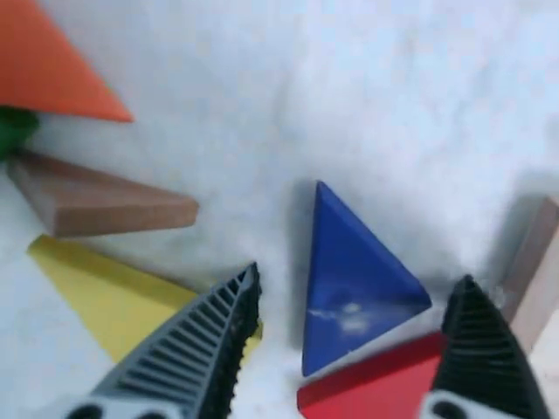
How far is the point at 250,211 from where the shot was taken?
102 millimetres

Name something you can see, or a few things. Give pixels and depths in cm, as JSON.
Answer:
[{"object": "blue triangle", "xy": [349, 261], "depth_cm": 10.0}]

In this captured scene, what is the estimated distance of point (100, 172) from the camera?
9.7 centimetres

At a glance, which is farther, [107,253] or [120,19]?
[107,253]

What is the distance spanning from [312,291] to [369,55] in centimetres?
6.0

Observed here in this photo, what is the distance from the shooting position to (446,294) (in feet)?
0.372

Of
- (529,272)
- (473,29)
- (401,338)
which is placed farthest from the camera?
(401,338)

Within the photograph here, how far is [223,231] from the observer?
106 millimetres

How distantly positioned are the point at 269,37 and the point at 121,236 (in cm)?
6.5

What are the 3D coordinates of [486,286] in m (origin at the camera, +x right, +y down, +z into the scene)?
(0.058, 0.022, 0.112)

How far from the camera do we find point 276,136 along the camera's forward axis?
0.092 metres

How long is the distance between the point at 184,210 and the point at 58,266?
0.123 feet

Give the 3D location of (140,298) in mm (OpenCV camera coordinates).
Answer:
(-38, 24, 108)

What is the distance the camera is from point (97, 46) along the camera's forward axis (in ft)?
0.273

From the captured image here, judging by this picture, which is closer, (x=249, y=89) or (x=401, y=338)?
(x=249, y=89)

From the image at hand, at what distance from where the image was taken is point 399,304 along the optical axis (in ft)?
0.347

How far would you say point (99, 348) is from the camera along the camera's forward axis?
0.131 metres

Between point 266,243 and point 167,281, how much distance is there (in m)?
0.032
